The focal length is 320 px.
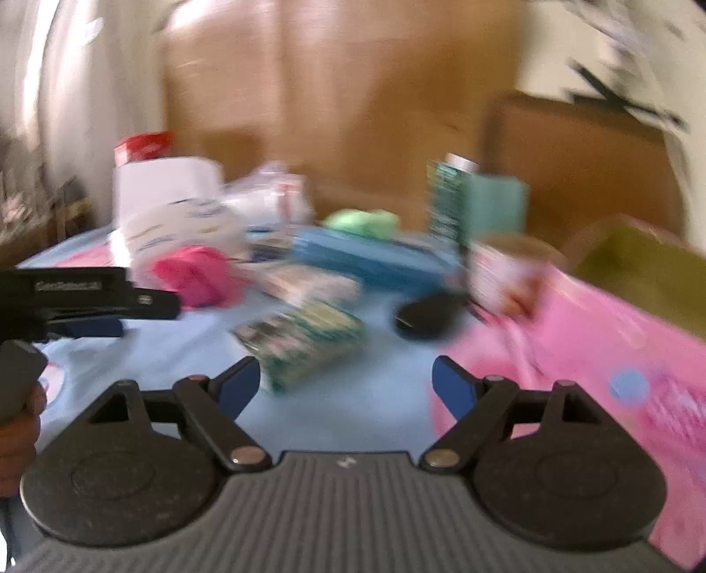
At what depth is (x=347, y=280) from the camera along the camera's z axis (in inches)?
10.97

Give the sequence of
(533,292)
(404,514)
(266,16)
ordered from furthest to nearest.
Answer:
(266,16) → (533,292) → (404,514)

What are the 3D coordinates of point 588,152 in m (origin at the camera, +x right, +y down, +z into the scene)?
(0.343, -0.183, 0.339)

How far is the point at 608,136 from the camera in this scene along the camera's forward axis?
1.032 ft

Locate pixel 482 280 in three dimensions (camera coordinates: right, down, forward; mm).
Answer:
(124, -2, 278)

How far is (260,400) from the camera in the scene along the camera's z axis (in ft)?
0.607

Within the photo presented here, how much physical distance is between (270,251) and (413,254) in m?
0.155

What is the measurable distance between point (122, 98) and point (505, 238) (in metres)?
0.922

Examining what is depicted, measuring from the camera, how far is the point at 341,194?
553mm

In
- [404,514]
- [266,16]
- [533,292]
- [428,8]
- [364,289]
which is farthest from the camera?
[266,16]

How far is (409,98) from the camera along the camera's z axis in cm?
43.7

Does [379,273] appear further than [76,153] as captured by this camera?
No

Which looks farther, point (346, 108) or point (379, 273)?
point (346, 108)

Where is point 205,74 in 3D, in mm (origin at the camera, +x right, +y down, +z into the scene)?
(-291, -442, 553)

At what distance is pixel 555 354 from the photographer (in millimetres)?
179

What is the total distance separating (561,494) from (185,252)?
0.978 ft

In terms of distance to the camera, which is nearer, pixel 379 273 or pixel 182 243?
pixel 379 273

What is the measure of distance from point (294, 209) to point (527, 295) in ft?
1.111

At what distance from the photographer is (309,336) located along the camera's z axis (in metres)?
0.203

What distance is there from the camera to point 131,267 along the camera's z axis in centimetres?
28.8

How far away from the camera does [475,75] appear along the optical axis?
379mm

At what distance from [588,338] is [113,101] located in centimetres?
100.5

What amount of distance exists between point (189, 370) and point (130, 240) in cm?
18.3
